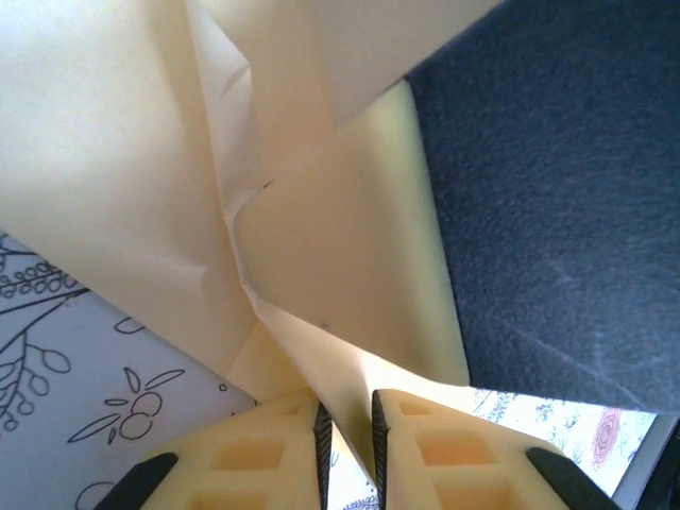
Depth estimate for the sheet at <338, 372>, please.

Around 3.6 in.

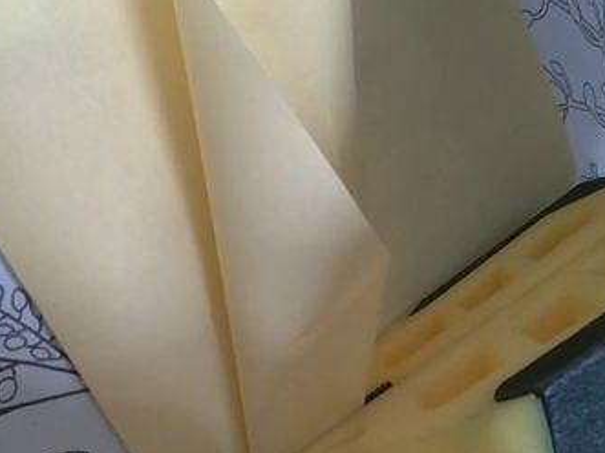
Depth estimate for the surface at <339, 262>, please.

Around 3.7 in.

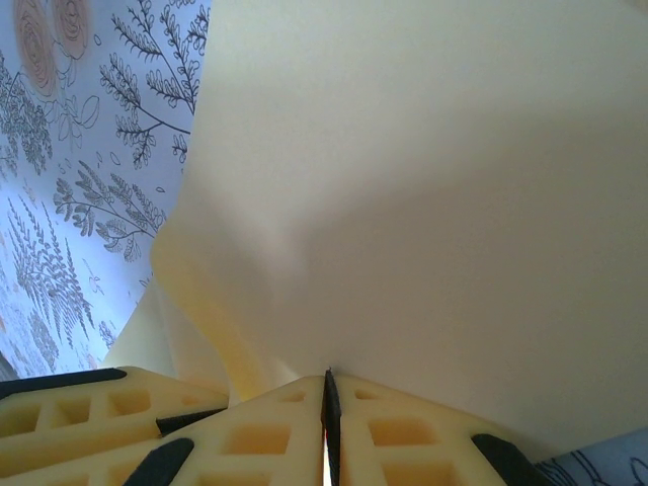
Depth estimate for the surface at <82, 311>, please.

Around 8.4 in.

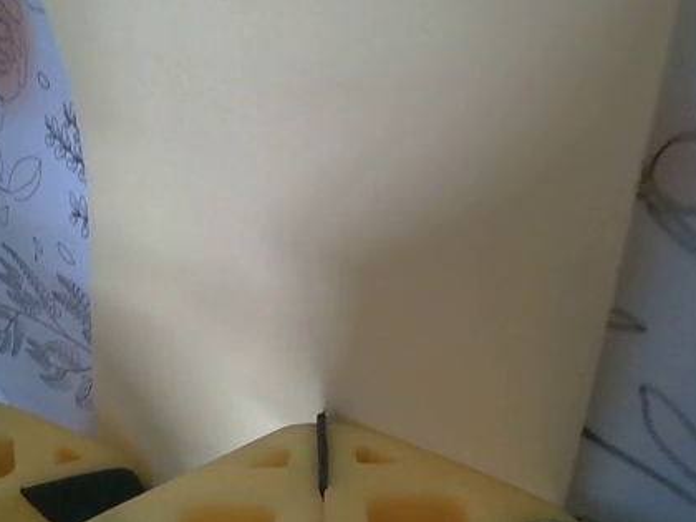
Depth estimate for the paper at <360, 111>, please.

Around 2.9 in.

